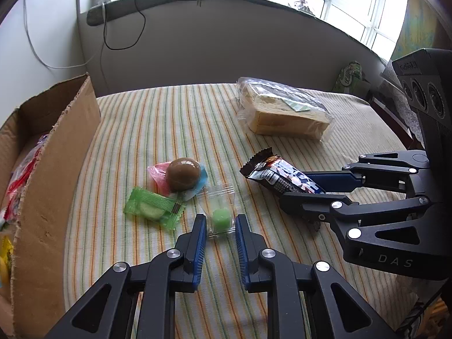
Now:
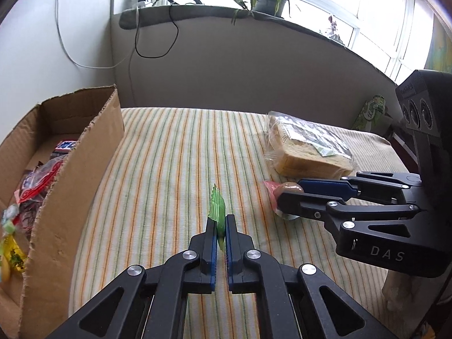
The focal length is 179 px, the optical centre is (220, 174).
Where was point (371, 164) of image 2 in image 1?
[351, 122]
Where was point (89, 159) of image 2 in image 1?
[69, 141]
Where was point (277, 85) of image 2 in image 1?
[249, 60]
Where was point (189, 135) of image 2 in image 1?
[163, 109]
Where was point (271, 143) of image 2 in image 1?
[242, 104]
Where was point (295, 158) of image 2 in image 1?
[268, 114]
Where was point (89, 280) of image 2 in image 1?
[79, 261]
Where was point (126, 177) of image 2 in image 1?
[106, 155]
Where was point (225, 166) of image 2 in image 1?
[200, 131]
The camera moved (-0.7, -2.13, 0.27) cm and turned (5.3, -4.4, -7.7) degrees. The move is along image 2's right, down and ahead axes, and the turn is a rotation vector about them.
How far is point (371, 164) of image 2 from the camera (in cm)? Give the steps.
In image 1: (351, 122)
Lens distortion: too large to triangulate
Depth ≈ 23.5 cm
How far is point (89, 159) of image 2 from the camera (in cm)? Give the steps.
In image 1: (69, 141)
Lens distortion: too large to triangulate
Depth ≈ 12.0 cm
